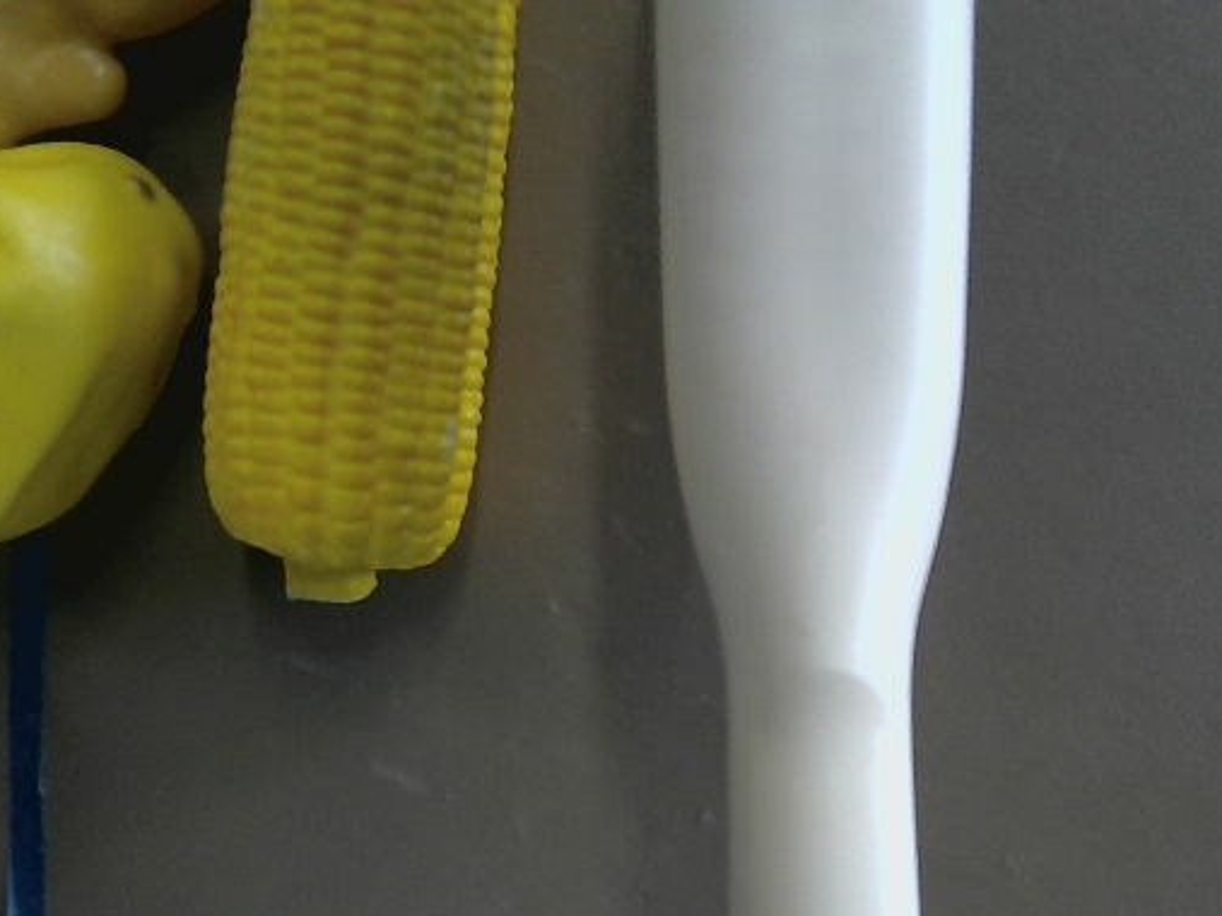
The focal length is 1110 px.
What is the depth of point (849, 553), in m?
0.126
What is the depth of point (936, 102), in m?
0.135
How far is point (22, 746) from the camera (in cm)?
27.2
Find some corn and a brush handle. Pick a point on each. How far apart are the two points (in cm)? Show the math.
Corn: pixel (357, 290), depth ≈ 20.8 cm
Brush handle: pixel (813, 360), depth ≈ 12.7 cm
Difference in the image plane ≈ 8.3 cm
Depth difference = 20.8 - 12.7 = 8.1 cm
Straight-line distance = sqrt(difference in the image plane^2 + depth difference^2) = sqrt(8.3^2 + 8.1^2) = 11.6 cm
